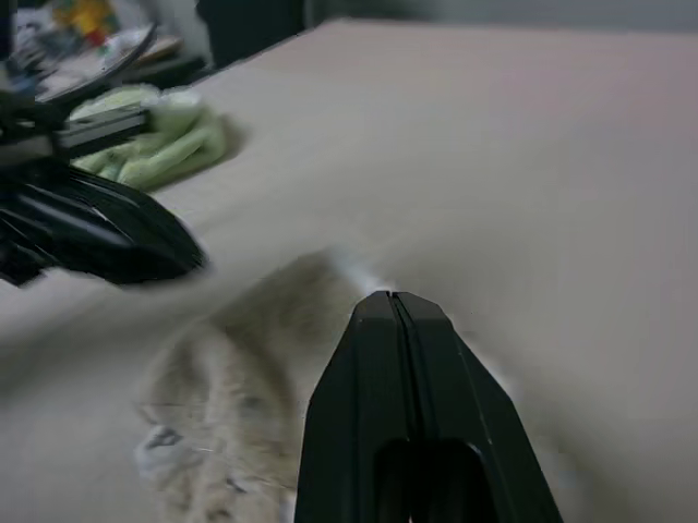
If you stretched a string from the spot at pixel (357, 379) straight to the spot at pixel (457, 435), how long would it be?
1.6 cm

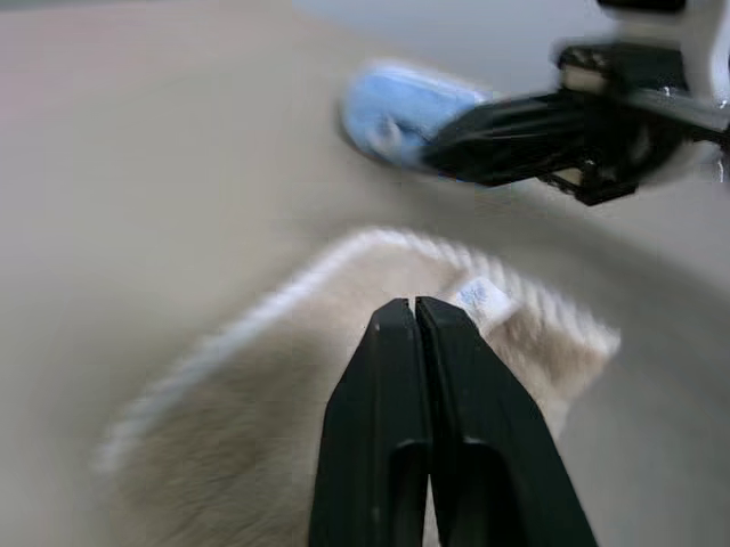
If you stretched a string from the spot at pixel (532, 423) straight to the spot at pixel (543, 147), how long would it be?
14.9 cm

